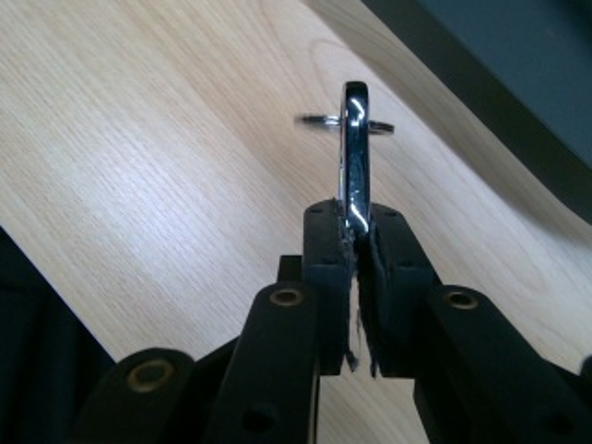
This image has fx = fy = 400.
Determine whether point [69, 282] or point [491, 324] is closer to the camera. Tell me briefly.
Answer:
Point [491, 324], I think.
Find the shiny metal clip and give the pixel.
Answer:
[352, 156]
